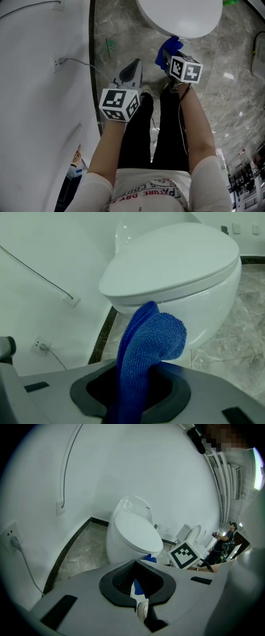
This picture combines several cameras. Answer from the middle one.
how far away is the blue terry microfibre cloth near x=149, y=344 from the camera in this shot 0.078 metres
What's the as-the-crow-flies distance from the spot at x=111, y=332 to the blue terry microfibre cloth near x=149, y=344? 0.709 metres
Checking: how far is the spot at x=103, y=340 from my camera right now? 0.676 metres
